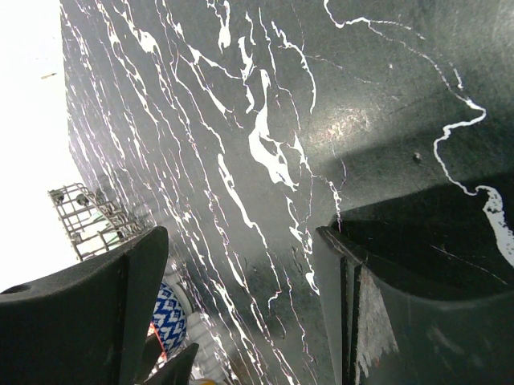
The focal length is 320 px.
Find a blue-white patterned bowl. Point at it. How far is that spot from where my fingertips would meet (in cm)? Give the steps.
Where the fingertips would meet: pixel (240, 231), depth ≈ 14.9 cm
Blue-white patterned bowl: pixel (169, 318), depth ≈ 39.6 cm
Forward = object depth − fingertip depth = 39.6 − 14.9 = 24.7 cm
Right of the fingertips ≈ -10.3 cm
Down from the fingertips ≈ 13.9 cm
Straight-line distance = √(forward² + right² + down²) = √(24.7² + (-10.3)² + 13.9²) = 30.2 cm
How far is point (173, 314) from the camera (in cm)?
40.2
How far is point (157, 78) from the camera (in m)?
0.236
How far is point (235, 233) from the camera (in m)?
0.230
